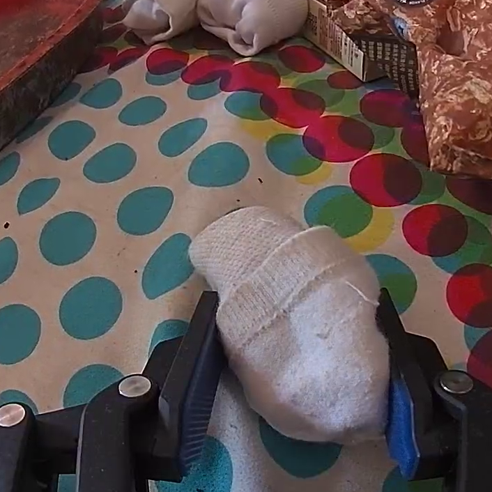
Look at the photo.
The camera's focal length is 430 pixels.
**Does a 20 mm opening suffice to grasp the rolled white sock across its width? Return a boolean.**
false

